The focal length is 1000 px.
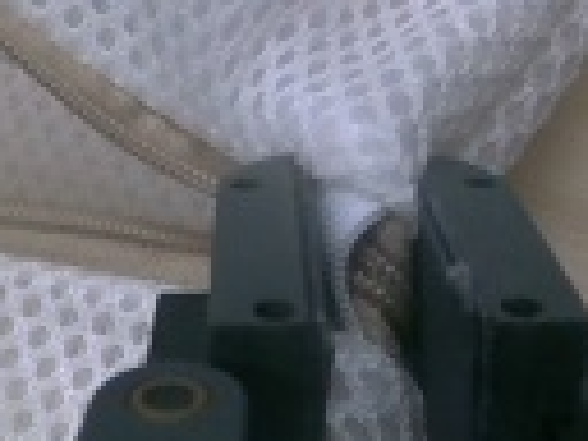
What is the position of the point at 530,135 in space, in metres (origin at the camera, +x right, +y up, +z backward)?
(0.033, 0.012, -0.139)

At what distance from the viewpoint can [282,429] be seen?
0.077m

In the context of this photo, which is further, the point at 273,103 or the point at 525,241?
the point at 273,103

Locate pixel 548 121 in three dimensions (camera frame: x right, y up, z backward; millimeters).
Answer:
(39, 15, -154)

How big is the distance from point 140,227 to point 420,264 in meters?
0.049

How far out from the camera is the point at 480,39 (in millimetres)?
119

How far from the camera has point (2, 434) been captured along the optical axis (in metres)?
0.102

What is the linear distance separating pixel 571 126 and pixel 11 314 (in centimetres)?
8.9

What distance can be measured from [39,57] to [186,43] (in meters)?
0.019

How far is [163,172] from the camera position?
0.420 feet

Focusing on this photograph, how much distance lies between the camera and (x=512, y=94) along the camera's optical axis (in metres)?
0.131

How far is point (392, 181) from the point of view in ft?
0.349

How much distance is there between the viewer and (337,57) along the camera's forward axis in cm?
12.0

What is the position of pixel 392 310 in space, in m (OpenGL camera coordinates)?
(0.009, -0.008, -0.096)

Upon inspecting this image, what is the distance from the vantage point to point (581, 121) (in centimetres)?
15.4

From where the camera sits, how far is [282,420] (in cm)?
7.7

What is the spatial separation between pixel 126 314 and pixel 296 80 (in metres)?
0.034

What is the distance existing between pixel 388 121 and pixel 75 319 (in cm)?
4.1

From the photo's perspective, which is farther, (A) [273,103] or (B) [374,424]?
(A) [273,103]

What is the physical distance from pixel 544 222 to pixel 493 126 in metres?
0.024
